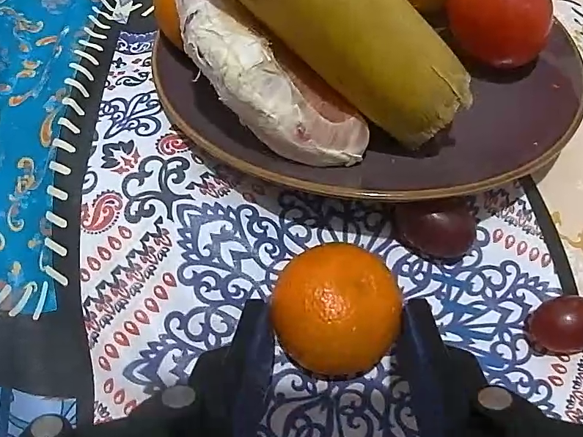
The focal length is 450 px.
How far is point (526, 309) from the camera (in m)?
0.144
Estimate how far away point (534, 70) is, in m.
0.191
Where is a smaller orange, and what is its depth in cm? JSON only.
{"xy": [336, 306], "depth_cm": 11.0}
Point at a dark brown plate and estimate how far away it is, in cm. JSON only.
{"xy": [523, 116], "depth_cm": 17.2}
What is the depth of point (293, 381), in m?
0.125
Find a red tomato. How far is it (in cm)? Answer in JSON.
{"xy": [499, 4], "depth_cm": 16.6}
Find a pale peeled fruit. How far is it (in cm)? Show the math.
Pixel: (279, 97)
Opposite edges: (226, 105), (282, 45)
Apparent span = √((282 - 226)² + (105 - 45)²) = 82 px
Actual span ≈ 2.5 cm
Distance from the camera = focal length × actual span / apparent span = 450 × 2.5 / 82 = 13.7 cm
